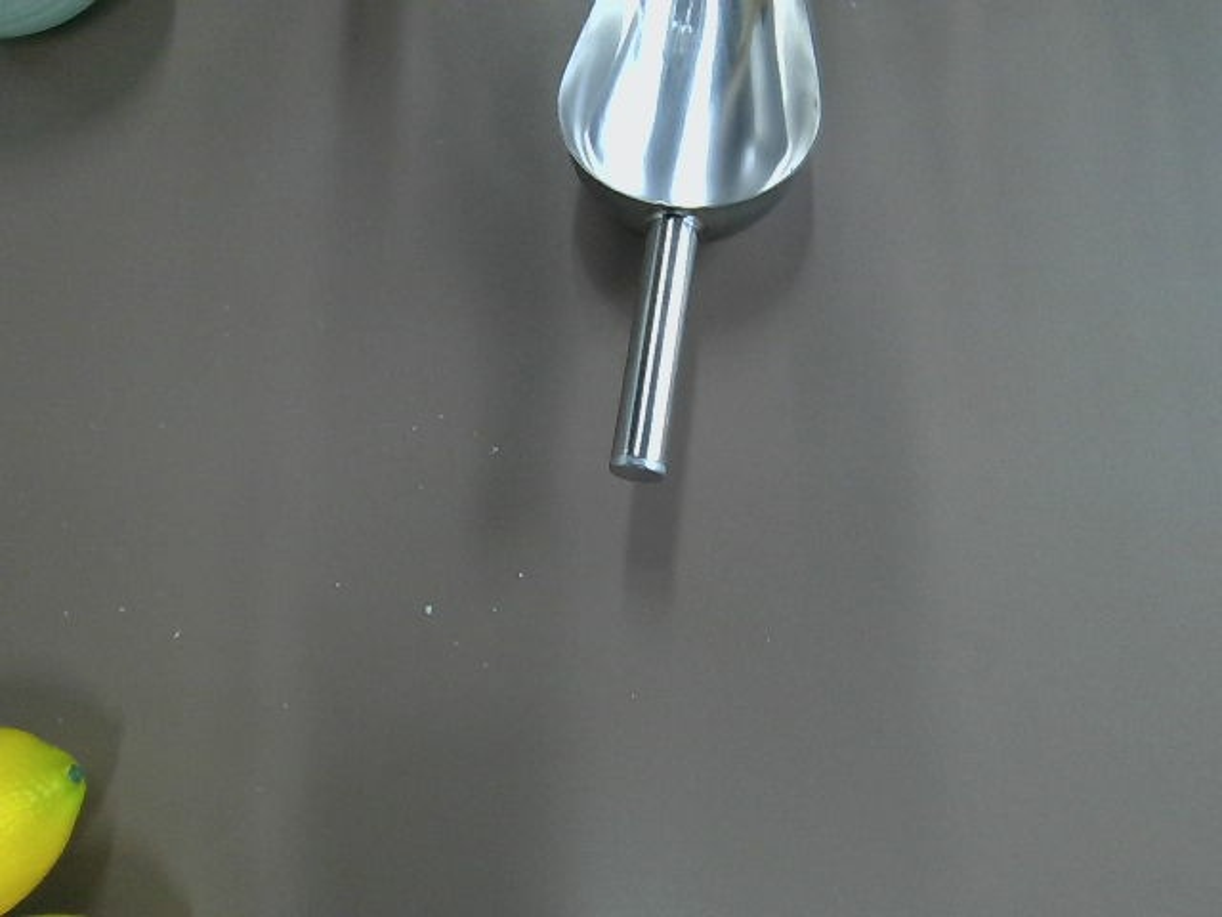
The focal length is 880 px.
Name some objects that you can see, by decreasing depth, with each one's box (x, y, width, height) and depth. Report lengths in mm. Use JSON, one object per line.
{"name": "metal scoop", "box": [558, 0, 263, 481], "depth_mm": 339}
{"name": "yellow lemon", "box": [0, 728, 86, 187], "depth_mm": 294}

